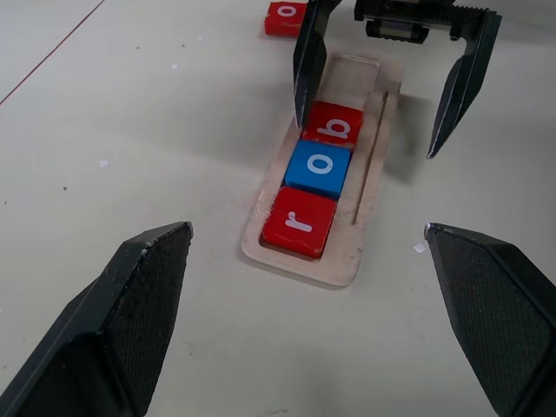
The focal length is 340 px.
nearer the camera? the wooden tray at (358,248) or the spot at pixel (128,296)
the spot at pixel (128,296)
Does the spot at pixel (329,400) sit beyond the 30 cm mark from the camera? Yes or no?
no
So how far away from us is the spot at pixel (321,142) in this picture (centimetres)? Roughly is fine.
20 cm
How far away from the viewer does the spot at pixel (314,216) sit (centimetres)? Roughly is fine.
17 cm
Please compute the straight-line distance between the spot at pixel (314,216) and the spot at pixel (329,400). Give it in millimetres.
82 mm
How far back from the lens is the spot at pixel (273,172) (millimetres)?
193 mm
